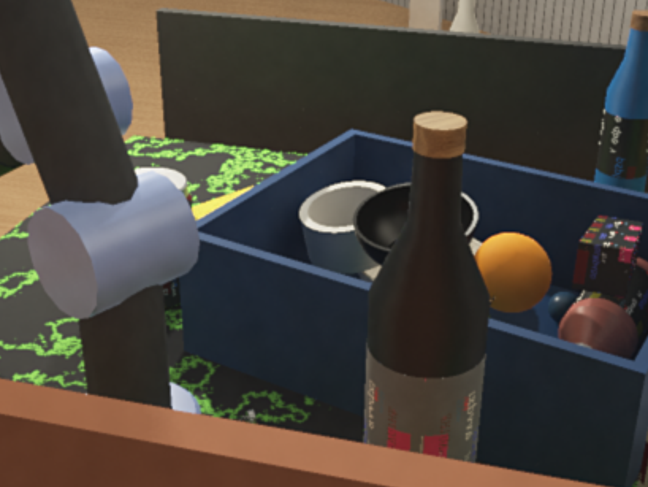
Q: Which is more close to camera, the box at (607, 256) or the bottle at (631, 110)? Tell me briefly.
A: The box is closest.
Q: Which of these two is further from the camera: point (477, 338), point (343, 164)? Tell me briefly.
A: Point (343, 164) is further away.
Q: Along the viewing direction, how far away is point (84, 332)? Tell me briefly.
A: 68.2 centimeters.
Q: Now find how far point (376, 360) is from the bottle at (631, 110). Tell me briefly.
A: approx 63.8 centimeters
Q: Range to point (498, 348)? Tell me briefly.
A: Close to 69.7 centimeters.
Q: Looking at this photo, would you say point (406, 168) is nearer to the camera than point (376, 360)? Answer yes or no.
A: No.
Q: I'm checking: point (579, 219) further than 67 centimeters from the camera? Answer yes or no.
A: Yes.
